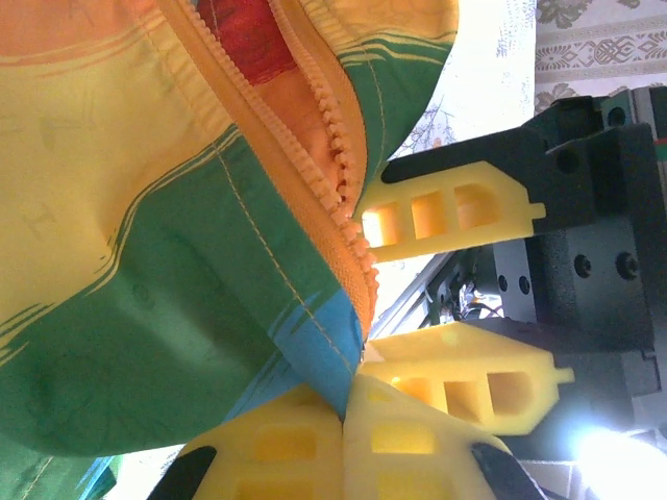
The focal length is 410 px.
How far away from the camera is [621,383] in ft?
0.303

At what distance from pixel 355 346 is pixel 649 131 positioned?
0.274 ft

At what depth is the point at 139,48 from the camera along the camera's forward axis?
11.6 cm

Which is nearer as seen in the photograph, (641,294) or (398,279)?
(641,294)

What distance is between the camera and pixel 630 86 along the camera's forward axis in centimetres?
54.0

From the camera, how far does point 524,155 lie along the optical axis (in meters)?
0.097

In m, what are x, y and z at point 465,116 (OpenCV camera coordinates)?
(0.125, -0.132, 0.395)

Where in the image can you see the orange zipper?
[334,156]

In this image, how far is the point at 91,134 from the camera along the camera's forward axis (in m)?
0.118

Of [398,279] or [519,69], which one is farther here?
[519,69]

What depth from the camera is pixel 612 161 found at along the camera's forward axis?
94mm

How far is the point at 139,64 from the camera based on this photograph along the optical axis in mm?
116

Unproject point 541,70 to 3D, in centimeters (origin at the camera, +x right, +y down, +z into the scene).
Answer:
(29.9, -26.4, 58.8)

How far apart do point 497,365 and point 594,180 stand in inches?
2.00

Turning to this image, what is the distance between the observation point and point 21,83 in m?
0.110

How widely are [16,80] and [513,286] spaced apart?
0.164 meters

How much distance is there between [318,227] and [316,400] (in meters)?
0.034

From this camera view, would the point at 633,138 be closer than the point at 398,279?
Yes
